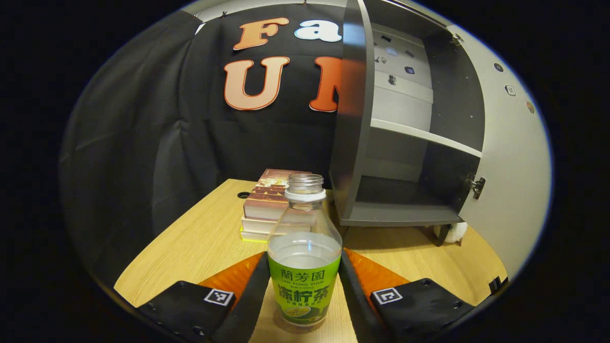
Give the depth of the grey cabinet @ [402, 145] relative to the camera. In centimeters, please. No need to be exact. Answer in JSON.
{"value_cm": 50}

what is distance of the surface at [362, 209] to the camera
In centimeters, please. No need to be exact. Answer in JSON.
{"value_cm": 33}

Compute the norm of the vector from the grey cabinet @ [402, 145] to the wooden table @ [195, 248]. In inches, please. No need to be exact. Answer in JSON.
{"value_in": 28}

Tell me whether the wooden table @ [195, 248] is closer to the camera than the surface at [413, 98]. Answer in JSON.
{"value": true}

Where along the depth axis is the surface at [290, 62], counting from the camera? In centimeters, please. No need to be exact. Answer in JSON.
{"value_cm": 59}

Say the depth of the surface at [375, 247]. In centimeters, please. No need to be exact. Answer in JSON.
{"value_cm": 37}

